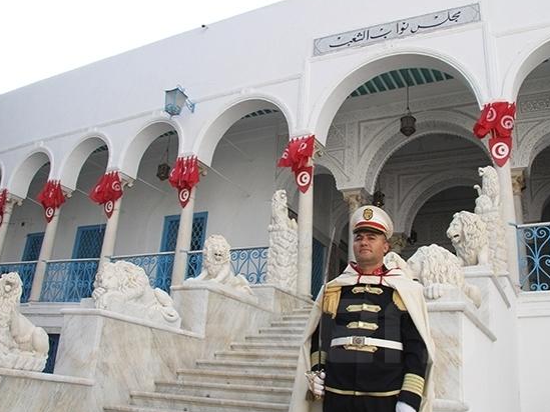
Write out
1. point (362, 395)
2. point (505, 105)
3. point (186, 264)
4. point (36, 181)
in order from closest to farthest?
1. point (362, 395)
2. point (505, 105)
3. point (186, 264)
4. point (36, 181)

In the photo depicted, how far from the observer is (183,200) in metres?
8.90

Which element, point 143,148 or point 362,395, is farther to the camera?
point 143,148

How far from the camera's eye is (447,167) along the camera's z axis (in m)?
10.4

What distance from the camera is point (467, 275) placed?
4.34 metres

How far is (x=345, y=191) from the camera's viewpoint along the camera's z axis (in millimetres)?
9028

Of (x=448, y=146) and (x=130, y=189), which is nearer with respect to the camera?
(x=448, y=146)

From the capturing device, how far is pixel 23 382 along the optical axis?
393 centimetres

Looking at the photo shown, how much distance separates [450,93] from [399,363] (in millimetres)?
7432

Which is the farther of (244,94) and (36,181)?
(36,181)

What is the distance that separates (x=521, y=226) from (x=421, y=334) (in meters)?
4.55

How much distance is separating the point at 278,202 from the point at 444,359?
435cm

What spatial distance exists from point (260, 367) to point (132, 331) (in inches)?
46.7

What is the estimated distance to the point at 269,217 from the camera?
1009 cm

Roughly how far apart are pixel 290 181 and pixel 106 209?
336cm

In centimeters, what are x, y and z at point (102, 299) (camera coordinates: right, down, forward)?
(-145, 79, 460)

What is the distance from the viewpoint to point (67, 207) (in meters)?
13.3

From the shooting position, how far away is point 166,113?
971cm

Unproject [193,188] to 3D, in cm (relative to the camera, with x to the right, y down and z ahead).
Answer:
(-135, -29, 902)

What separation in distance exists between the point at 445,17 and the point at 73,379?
6.44 meters

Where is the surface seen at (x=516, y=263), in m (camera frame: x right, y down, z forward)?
(2.76, 0.66, 5.98)

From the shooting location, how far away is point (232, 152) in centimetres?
1104

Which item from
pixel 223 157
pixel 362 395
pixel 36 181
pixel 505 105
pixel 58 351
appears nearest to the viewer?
pixel 362 395
